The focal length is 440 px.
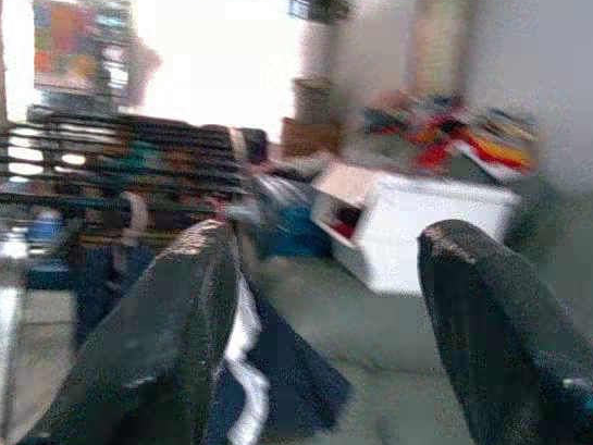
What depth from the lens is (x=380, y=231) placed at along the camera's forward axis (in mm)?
974

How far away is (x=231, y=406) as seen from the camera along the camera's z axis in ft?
2.03

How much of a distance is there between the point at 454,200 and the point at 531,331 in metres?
0.97

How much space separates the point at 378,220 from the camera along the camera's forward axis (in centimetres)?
96.8

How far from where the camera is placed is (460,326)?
79 millimetres

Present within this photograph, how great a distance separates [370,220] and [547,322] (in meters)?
0.91

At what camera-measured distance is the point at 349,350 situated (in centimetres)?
93.2

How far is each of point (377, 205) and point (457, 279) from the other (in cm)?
89.4

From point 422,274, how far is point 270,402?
1.969 ft

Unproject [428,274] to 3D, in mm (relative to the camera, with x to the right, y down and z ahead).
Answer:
(28, 11, 95)

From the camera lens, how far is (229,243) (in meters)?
0.09

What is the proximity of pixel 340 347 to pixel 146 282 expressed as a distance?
0.90m

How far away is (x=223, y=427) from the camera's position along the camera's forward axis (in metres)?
0.61

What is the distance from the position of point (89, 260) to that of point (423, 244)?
839 millimetres

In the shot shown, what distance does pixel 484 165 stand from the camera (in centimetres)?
115.2

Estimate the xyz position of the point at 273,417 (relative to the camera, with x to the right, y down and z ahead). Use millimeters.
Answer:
(-33, 283, 649)

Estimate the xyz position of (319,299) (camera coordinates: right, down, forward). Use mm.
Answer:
(51, 170, 978)

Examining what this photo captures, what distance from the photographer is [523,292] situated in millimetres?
67
